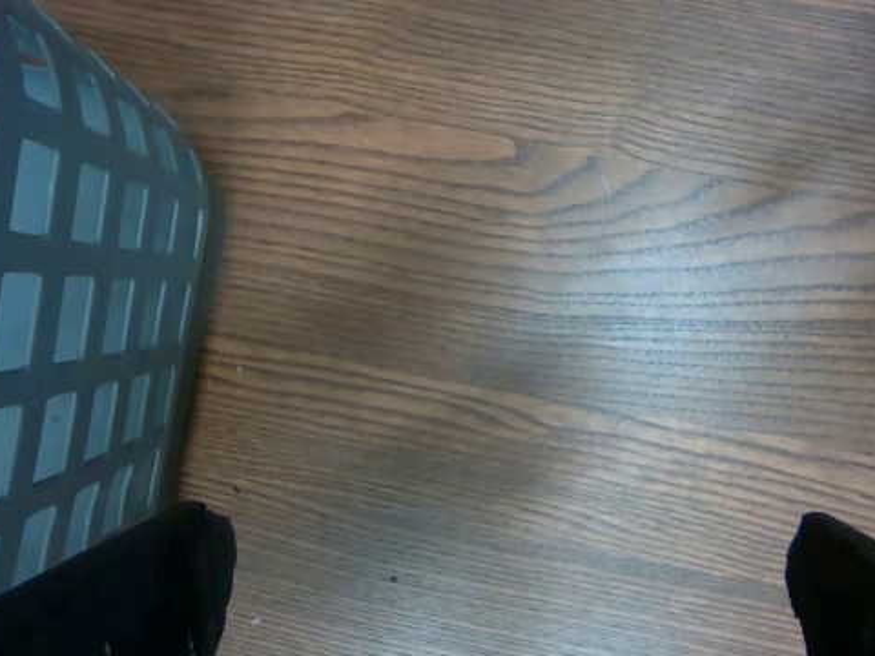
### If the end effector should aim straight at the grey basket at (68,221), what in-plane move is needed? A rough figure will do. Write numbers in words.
twelve centimetres to the left and three centimetres up

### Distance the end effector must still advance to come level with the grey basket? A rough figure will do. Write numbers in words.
nine centimetres

